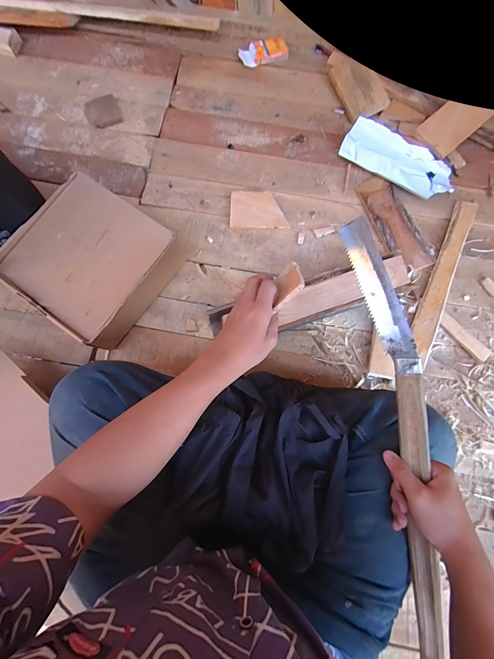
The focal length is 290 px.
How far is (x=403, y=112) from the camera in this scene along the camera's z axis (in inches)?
28.76

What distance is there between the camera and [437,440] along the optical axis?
15.16 inches

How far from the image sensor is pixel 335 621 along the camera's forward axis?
0.356m

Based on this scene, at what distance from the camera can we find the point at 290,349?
0.614m

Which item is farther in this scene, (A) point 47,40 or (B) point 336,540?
(A) point 47,40

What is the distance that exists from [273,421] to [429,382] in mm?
380

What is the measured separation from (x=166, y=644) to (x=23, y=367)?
0.581 m

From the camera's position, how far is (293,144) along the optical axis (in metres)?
0.720

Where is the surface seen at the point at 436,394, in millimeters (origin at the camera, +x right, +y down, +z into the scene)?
(390, 134, 592)

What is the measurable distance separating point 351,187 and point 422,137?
20.3 centimetres

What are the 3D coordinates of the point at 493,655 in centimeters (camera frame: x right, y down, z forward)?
(21.2, 28.0, 24.8)

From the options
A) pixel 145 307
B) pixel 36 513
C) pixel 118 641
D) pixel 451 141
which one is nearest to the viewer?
pixel 118 641

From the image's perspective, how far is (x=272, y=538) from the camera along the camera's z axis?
14.91 inches

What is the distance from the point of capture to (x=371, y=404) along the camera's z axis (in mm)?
420

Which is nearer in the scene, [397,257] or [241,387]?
[241,387]

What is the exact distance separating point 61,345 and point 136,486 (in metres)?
0.410

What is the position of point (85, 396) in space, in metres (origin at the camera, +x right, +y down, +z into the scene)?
(-0.205, 0.086, 0.367)

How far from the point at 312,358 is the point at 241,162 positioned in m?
0.503

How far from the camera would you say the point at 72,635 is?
8.00 inches

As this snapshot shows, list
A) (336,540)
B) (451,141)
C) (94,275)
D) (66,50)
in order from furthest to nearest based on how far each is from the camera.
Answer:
(66,50), (451,141), (94,275), (336,540)

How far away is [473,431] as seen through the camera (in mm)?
564

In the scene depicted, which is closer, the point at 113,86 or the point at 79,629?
the point at 79,629

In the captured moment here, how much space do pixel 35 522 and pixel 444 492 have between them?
1.376ft
